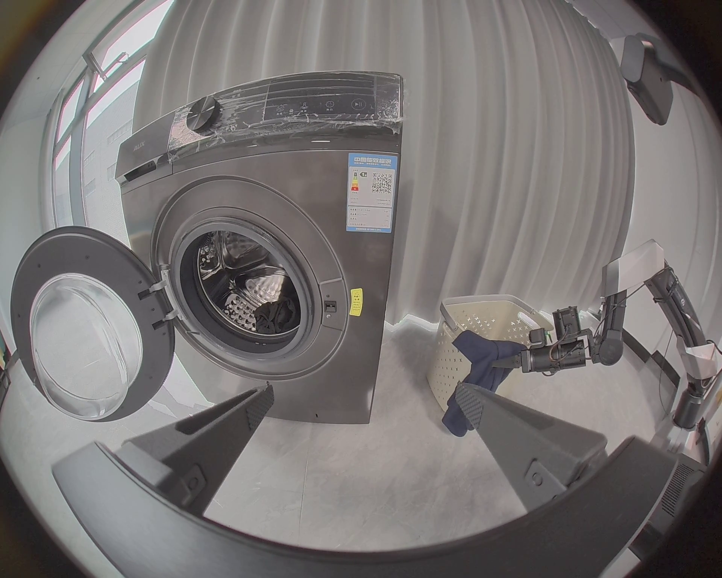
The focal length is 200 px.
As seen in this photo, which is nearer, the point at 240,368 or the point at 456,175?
the point at 240,368

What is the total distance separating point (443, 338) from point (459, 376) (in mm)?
132

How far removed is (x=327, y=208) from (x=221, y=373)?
52.4 cm

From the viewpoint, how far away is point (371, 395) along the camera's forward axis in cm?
46.7

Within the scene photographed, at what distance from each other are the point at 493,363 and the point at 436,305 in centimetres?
61.9

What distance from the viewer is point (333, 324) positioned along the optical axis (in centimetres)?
36.7

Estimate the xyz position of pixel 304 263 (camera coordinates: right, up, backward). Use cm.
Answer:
(-9.2, 4.1, -31.5)

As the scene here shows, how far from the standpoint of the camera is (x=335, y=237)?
286mm

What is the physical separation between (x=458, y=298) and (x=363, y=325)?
1.408 ft

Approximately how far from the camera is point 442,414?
0.59 meters

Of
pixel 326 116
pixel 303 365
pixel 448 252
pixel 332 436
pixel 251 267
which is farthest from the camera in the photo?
pixel 448 252

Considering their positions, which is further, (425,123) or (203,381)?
(425,123)

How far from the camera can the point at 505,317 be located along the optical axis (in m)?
0.69

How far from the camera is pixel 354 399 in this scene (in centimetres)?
47.5

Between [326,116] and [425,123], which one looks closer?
[326,116]

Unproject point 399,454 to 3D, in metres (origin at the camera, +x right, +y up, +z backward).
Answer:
(0.120, -0.504, -0.475)

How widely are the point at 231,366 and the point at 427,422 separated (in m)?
0.64

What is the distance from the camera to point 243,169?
0.23 m

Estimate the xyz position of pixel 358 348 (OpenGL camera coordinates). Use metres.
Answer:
(-0.004, -0.122, -0.388)

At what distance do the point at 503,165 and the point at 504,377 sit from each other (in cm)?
85.4

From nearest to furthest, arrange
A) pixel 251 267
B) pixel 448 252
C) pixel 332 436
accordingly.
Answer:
pixel 332 436, pixel 251 267, pixel 448 252

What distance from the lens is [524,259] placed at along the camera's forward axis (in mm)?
903

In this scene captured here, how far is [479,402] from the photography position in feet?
0.23
